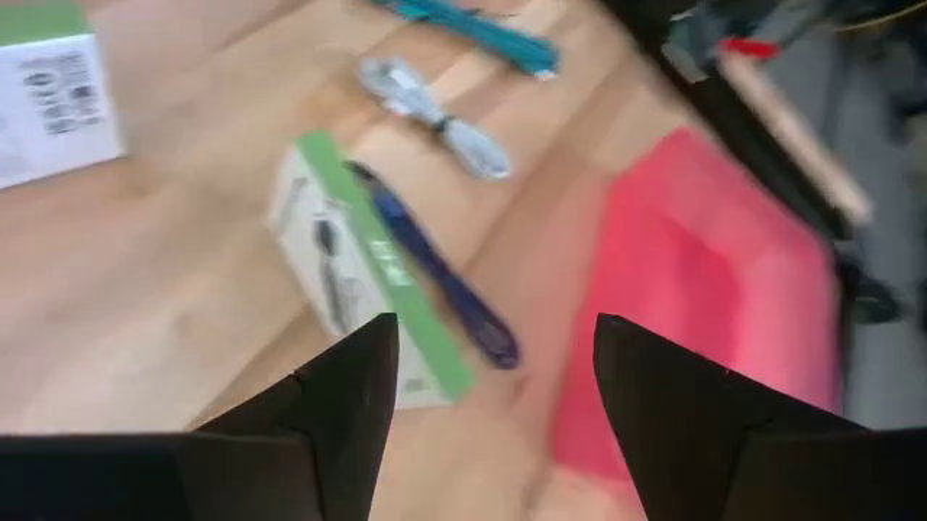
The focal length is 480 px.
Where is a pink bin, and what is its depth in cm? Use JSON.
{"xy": [711, 275], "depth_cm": 42.0}
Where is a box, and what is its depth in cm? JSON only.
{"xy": [362, 268], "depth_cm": 17.9}
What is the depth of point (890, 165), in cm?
310.5
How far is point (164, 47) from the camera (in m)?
0.246
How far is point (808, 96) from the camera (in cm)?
276.9
